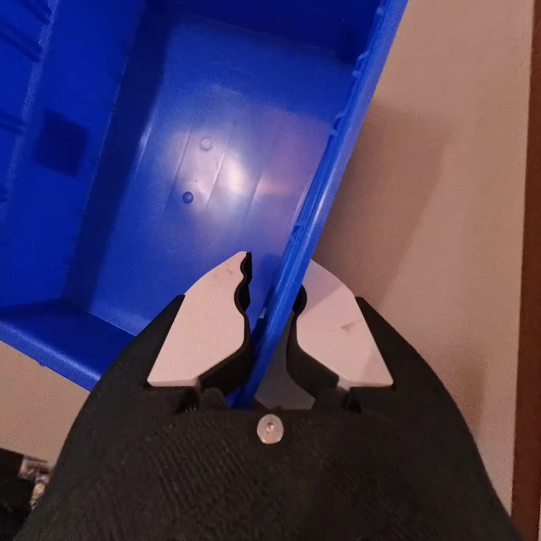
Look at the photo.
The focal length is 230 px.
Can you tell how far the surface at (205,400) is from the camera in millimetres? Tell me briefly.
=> 58 mm from the camera.
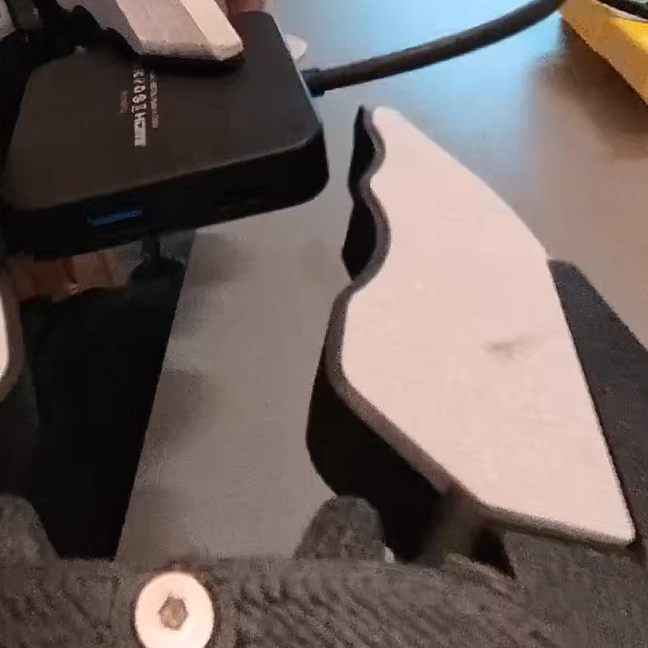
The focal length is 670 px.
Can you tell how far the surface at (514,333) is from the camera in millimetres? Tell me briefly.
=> 88 mm from the camera.
